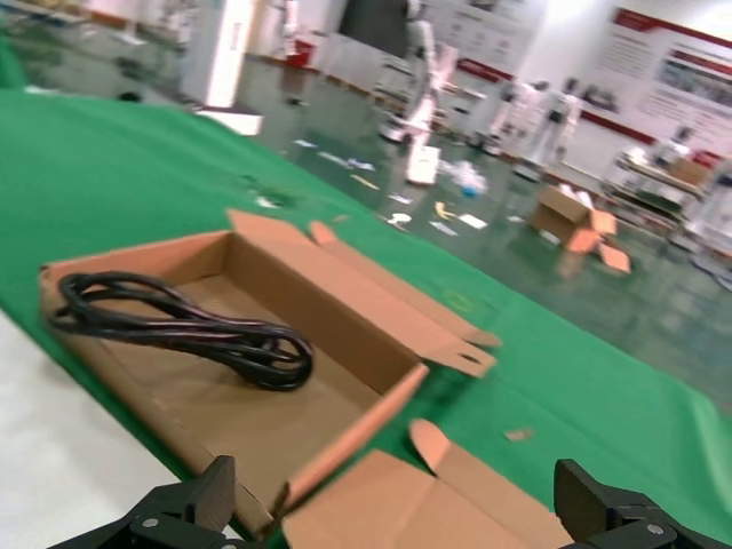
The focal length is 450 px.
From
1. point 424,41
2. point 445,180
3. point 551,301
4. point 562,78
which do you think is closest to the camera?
point 551,301

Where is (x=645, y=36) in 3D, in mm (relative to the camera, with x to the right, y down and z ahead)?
(3565, -3110, 5697)

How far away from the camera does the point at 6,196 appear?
461 mm

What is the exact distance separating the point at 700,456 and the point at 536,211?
3.882m

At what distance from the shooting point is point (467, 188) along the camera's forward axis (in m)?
4.725

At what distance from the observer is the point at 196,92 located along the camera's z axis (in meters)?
3.036

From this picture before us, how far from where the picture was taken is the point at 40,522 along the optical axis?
22.2 cm

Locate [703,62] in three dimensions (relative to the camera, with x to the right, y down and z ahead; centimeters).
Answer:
(415.7, -266.9, 549.1)

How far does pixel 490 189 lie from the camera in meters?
5.123

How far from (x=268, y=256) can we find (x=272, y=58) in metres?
7.770

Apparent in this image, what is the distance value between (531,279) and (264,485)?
3.076 metres

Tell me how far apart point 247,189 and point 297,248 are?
0.247 m

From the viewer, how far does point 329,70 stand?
24.283 feet

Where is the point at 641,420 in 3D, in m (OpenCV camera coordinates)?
(0.320, 0.168, 0.521)

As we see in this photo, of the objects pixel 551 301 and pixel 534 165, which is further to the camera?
pixel 534 165

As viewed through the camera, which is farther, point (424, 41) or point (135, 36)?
point (135, 36)

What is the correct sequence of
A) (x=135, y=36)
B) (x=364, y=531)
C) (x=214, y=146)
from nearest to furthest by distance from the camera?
1. (x=364, y=531)
2. (x=214, y=146)
3. (x=135, y=36)

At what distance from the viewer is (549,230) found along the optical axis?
4.031 m

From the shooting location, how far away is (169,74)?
15.633ft

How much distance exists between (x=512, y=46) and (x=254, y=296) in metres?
7.197

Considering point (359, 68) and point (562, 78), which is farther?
point (359, 68)

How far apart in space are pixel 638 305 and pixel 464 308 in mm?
3433

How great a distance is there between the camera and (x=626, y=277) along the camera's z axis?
13.167 ft
